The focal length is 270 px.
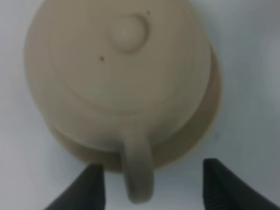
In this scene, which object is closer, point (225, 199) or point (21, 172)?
point (225, 199)

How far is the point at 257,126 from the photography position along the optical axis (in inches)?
6.82

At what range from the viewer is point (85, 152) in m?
0.160

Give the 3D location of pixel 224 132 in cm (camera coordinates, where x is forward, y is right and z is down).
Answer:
(17.2, 5.3, 1.7)

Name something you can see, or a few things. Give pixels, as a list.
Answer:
- teapot [118, 67]
- handle [139, 172]

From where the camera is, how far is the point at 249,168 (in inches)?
6.69

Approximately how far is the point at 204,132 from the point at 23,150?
11.0 centimetres

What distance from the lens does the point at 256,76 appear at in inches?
6.95

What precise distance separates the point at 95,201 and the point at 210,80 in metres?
0.100

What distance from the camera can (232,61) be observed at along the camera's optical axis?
0.177 m

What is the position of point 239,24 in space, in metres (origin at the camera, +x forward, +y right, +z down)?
(0.181, 0.065, -0.053)

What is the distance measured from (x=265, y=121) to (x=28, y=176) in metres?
0.149

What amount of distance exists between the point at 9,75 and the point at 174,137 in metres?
0.110

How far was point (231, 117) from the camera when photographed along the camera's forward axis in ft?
0.569

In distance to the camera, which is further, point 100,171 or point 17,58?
point 17,58

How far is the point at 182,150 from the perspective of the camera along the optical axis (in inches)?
6.46

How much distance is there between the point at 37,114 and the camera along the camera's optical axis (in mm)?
174
